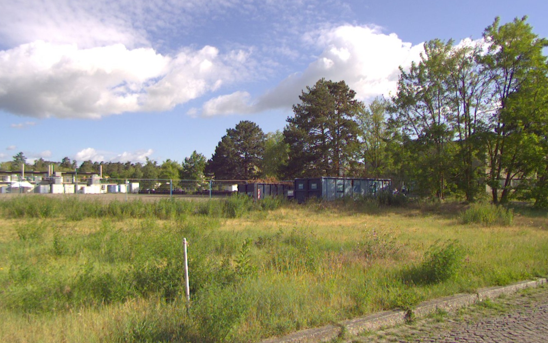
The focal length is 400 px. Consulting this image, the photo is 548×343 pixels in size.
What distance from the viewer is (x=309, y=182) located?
2462cm

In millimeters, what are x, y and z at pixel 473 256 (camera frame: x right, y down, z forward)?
(3568, 1479, 7536)

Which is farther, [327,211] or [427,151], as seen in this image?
[427,151]

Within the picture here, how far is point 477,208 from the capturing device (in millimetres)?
16008

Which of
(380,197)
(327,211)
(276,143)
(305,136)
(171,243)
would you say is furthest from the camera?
(276,143)

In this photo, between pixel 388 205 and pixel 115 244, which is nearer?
pixel 115 244

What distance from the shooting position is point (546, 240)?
9308 mm

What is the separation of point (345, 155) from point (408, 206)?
37.6 m

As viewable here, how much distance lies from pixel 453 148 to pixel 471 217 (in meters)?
10.8

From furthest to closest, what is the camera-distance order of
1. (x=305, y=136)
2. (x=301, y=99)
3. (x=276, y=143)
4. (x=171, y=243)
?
(x=276, y=143), (x=301, y=99), (x=305, y=136), (x=171, y=243)

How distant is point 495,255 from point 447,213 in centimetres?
1130

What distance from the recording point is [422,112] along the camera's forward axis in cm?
2541

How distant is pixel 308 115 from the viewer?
7051 cm

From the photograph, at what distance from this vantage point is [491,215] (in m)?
15.4

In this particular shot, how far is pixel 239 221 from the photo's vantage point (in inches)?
580

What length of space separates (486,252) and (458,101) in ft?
65.0

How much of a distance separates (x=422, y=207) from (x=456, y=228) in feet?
27.4

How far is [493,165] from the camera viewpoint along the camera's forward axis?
73.9 feet

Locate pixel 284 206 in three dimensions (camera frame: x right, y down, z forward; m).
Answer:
(0.50, 1.66, 20.07)

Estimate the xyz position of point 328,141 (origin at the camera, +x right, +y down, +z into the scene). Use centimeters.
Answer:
(791, -420, 6037)

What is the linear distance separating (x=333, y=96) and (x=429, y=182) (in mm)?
46912

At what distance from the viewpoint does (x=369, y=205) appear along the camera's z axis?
66.3 feet
